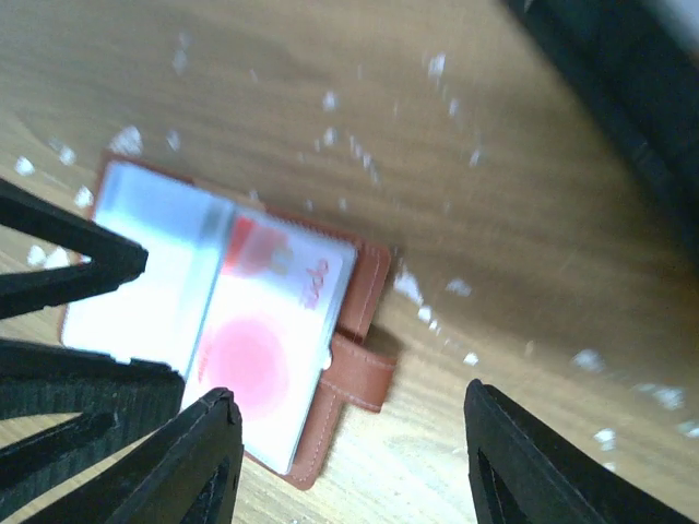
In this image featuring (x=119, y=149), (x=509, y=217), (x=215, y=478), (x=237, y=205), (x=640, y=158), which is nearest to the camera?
(x=215, y=478)

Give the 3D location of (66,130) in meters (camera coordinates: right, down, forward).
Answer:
(-0.155, -0.072, 0.229)

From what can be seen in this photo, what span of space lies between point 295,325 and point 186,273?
0.200 ft

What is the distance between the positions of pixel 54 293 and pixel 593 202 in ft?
0.603

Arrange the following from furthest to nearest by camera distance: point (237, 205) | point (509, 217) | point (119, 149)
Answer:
point (119, 149), point (237, 205), point (509, 217)

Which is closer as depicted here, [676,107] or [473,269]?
[676,107]

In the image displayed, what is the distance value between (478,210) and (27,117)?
0.253 metres

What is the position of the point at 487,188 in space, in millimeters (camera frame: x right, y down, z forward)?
(50, -28, 156)

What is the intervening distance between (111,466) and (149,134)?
187mm

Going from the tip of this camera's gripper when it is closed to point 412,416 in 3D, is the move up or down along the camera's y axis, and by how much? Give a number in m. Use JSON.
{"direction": "down", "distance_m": 0.026}

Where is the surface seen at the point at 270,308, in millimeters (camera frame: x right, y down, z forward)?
(-32, 18, 169)

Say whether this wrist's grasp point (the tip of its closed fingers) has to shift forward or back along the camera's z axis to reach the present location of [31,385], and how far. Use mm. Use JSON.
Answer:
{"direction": "back", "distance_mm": 17}

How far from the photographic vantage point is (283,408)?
166 millimetres

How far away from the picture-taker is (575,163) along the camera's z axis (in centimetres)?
14.7

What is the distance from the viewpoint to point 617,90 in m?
0.113

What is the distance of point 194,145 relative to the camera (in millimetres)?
200

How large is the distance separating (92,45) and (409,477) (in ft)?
0.860

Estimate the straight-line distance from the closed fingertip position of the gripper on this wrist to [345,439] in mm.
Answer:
86

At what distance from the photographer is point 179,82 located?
205mm

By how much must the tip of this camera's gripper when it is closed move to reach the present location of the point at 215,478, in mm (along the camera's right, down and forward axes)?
(-27, 10, -12)

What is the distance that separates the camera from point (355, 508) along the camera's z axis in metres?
0.170

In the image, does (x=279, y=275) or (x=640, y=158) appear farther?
(x=279, y=275)

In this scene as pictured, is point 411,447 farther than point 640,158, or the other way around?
point 411,447

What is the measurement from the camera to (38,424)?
231 mm

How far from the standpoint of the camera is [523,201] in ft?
0.499

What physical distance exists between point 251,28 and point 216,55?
21mm

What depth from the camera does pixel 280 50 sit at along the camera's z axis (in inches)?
7.34
